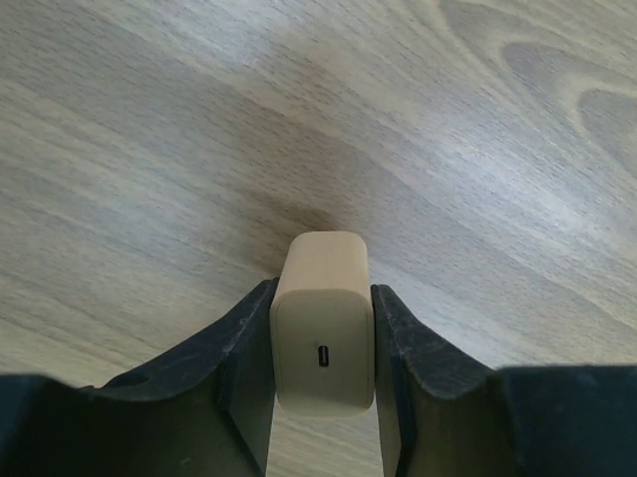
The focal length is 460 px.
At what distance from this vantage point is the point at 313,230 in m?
0.173

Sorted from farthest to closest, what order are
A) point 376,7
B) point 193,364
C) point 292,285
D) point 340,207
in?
1. point 340,207
2. point 376,7
3. point 292,285
4. point 193,364

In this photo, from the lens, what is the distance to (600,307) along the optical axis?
194 millimetres

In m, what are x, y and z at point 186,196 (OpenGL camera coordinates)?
(-0.046, 0.015, -0.165)

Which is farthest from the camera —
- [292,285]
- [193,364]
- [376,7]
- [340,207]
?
[340,207]

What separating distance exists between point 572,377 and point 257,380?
0.281 feet

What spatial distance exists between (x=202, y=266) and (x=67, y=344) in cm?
6.0

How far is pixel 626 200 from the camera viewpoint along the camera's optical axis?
0.587 ft

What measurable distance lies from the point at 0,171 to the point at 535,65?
0.187 meters

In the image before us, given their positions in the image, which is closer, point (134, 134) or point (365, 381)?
point (365, 381)

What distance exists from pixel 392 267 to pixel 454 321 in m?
0.038

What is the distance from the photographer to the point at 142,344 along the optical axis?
0.182 metres

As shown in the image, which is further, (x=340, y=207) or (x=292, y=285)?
(x=340, y=207)

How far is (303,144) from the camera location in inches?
6.40

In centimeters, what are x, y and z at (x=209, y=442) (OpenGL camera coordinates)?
(-1.7, -3.2, -7.3)

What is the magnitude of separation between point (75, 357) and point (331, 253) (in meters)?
0.114

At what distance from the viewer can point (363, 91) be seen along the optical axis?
15.9 centimetres

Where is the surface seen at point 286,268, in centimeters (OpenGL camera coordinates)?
(-0.9, -0.9, -13.5)

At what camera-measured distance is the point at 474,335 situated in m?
0.193

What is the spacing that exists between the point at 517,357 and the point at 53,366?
0.190 metres

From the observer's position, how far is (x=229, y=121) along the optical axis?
0.158 meters

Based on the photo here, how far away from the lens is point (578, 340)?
19.8cm

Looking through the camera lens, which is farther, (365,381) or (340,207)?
(340,207)
